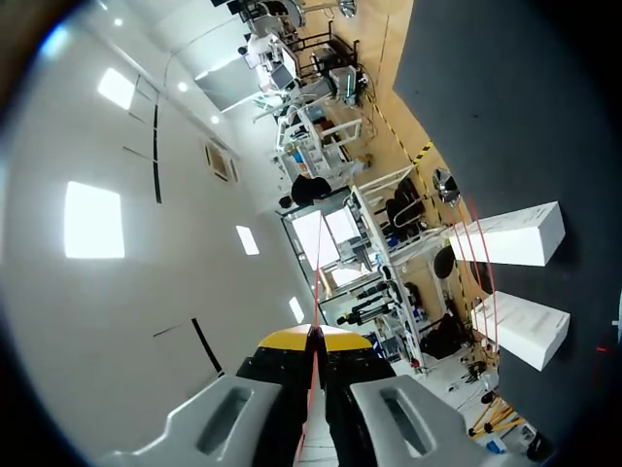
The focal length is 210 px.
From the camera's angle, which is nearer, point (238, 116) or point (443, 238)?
point (443, 238)

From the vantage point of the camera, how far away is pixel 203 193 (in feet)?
9.051

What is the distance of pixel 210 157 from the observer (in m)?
3.363

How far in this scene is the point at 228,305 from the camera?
2.342m

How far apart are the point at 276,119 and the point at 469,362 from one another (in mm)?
6478

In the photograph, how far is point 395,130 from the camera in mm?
1925

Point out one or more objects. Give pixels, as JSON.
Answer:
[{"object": "thin red tape strand", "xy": [316, 308]}]

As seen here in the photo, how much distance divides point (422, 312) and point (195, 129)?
19.203 ft

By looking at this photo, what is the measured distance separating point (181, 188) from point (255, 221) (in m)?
2.383

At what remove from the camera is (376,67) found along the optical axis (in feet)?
4.788

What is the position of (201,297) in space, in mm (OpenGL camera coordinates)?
(-1245, -642, -1916)

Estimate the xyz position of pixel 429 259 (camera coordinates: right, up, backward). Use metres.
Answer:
(1.474, -0.276, -2.378)

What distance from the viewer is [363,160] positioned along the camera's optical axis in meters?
3.465

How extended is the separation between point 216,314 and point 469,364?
3.403 metres

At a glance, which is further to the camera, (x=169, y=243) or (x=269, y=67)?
(x=269, y=67)

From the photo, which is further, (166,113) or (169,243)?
(166,113)

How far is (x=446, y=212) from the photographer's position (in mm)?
1711

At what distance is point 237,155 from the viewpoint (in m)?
4.732
